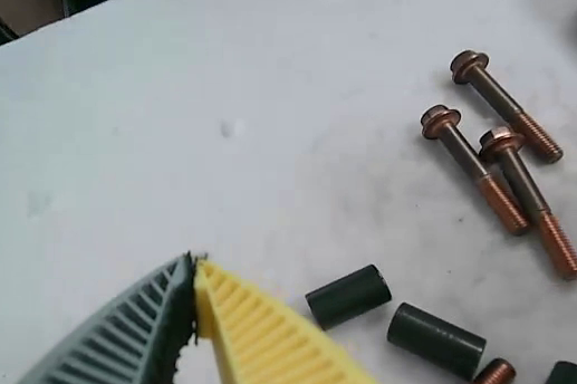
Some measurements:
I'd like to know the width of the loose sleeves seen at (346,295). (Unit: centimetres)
Approximately 1.7cm
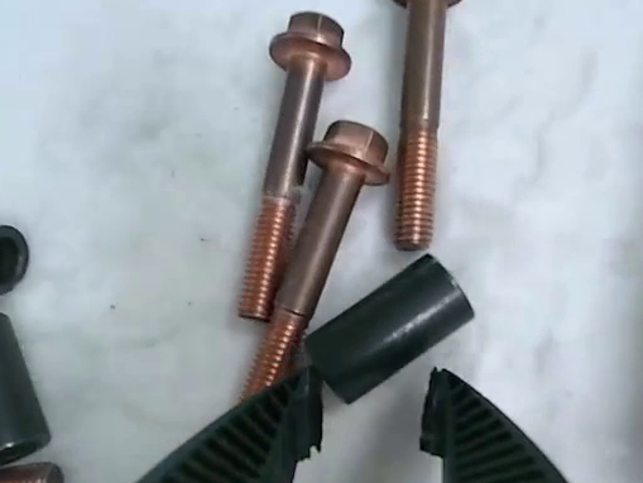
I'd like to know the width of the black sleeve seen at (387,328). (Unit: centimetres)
Approximately 1.9cm
